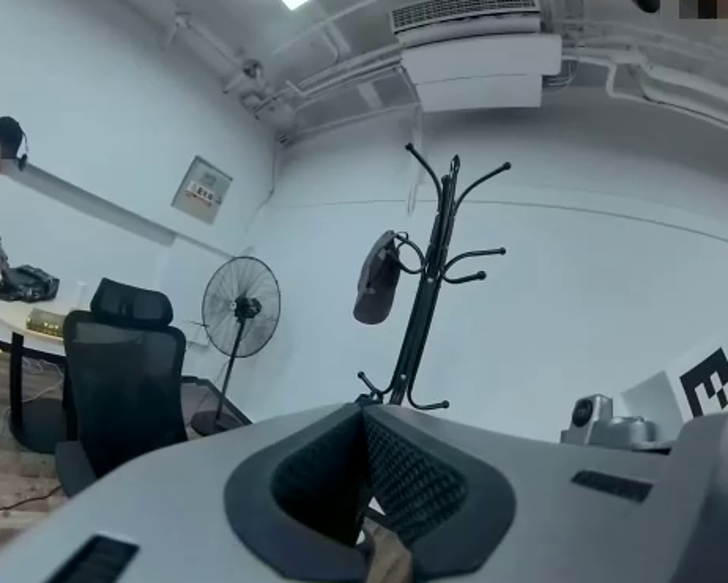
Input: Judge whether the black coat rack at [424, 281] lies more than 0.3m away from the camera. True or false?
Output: true
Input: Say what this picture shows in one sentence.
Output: It shows a white-walled office-like room with a coat rack, a standing fan and a black mesh chair, viewed over a grey surface in the foreground.
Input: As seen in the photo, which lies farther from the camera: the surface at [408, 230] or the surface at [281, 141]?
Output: Of the surface at [408, 230] and the surface at [281, 141], the more remote from the camera is the surface at [281, 141].
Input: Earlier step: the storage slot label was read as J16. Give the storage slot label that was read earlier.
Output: J16
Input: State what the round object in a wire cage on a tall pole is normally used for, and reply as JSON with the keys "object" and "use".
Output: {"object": "standing fan", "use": "moving air to cool or ventilate a room"}
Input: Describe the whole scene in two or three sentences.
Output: A room with white walls and exposed pipes along the ceiling is seen through a wide-angle lens. A black coat rack with a cap hanging on it stands near the middle, with a pedestal fan, a black office chair and a desk to the left. A grey surface with a dark-rimmed opening fills the foreground.
